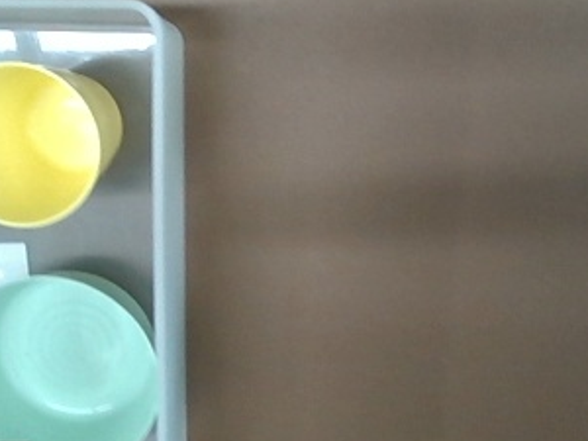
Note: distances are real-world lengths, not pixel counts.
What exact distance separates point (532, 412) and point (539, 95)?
0.191 meters

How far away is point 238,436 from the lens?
1.542 feet

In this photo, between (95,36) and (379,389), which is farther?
(379,389)

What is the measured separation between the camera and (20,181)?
397mm

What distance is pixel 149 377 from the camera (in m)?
0.459

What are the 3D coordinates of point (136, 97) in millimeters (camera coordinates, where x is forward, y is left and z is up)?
(426, 88, 69)

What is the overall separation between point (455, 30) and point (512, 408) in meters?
0.227

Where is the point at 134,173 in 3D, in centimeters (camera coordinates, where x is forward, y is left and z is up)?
(43.6, 9.1, 2.7)

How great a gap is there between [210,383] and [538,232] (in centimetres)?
21.3

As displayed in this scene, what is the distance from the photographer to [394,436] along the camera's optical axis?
0.466 m

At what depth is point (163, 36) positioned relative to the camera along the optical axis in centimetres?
32.2

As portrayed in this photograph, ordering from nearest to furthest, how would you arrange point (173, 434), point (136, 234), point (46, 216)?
point (46, 216) → point (173, 434) → point (136, 234)

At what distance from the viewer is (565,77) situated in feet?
1.353

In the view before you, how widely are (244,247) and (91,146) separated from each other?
103 millimetres

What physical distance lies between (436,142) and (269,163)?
3.71 inches

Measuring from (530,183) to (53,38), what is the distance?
278 millimetres

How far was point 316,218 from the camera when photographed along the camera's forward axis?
43.6 cm

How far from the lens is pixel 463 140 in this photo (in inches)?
16.62

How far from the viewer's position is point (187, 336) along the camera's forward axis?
0.456 m

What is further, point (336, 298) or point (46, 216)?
point (336, 298)

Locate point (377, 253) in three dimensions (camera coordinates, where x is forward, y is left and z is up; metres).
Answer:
(0.439, -0.048, -0.019)

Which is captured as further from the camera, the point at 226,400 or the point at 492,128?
the point at 226,400

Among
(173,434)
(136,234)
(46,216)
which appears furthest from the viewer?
(136,234)
